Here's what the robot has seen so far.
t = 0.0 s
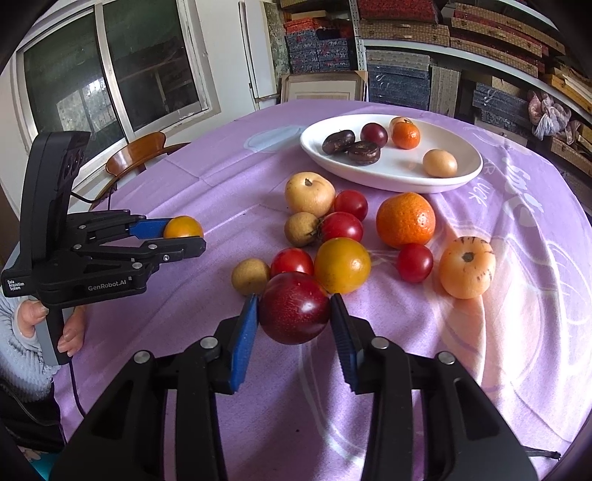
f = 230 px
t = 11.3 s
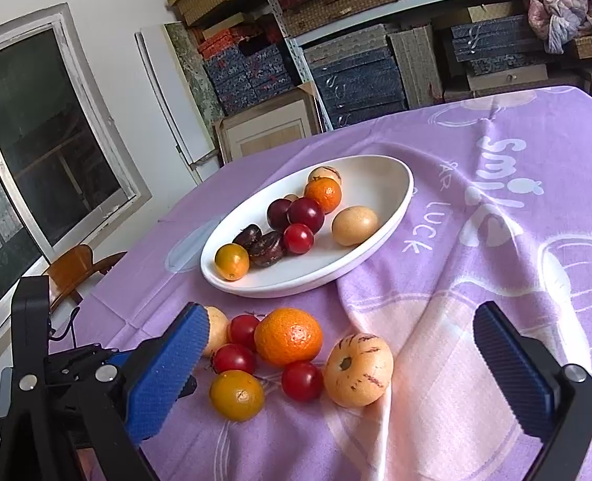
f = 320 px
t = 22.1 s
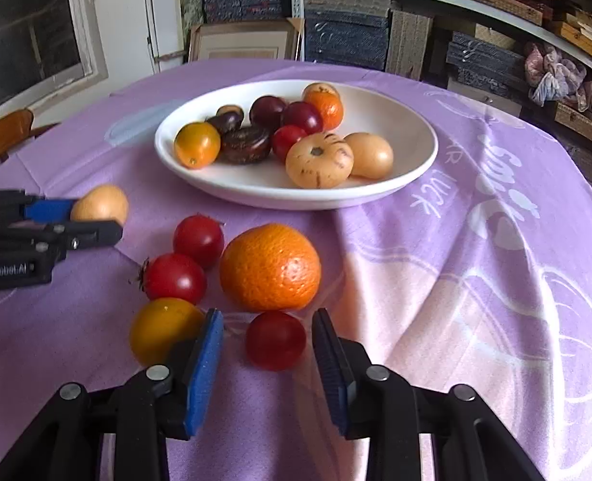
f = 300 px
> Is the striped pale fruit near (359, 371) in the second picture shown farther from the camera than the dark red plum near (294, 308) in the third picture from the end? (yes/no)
yes
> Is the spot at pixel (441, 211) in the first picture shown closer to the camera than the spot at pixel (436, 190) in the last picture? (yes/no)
yes
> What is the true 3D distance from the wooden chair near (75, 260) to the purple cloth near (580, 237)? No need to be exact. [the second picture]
1305 mm
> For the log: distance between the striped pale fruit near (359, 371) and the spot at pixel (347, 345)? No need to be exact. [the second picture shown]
22 mm
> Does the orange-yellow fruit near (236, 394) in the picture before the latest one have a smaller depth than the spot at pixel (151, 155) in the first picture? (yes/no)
yes
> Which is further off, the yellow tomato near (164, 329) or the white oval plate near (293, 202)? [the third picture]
the white oval plate
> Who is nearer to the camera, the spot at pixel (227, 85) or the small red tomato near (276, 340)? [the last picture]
the small red tomato near (276, 340)
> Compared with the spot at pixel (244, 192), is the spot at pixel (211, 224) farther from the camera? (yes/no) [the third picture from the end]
no
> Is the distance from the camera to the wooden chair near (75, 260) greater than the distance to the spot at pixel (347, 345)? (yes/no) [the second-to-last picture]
yes
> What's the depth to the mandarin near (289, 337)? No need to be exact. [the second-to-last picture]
209 mm
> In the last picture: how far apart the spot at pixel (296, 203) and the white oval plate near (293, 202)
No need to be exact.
3 mm
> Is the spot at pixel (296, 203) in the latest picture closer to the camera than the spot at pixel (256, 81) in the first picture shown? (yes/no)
yes
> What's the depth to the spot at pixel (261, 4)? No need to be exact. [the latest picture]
1152 mm
